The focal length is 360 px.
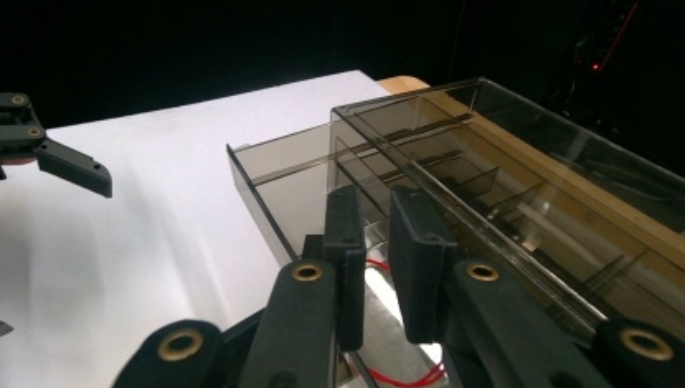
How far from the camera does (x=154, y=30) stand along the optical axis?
87.5 cm

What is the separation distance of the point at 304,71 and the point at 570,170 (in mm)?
1064

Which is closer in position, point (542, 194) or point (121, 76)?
point (542, 194)

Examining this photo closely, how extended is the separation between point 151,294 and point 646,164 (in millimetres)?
305

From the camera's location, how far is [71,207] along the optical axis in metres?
0.283

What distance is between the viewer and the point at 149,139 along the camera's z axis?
359 millimetres

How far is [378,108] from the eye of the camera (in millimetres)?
226

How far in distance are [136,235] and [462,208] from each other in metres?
0.236

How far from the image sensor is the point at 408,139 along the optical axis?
10.19 inches

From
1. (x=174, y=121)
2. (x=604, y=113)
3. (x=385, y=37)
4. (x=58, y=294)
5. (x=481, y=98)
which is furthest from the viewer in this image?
(x=604, y=113)

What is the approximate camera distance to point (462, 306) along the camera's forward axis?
64mm

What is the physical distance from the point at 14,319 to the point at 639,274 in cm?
37.2

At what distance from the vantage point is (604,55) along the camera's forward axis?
1.575m

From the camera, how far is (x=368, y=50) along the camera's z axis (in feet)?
4.157

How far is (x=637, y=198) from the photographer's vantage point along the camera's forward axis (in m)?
0.203

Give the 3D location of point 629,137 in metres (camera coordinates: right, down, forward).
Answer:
(1.221, -0.239, 1.506)

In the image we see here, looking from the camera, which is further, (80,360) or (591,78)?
(591,78)

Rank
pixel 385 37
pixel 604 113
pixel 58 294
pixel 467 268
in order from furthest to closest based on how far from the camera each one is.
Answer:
pixel 604 113 → pixel 385 37 → pixel 58 294 → pixel 467 268

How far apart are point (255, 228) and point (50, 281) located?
134mm

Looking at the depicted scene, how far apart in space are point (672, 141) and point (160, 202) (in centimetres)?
177.0

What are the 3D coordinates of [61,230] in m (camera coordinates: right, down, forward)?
(-0.208, 0.027, 0.265)

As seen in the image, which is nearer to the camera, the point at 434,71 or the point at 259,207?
the point at 259,207

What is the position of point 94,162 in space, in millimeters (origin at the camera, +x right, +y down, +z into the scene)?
(-145, -18, 210)
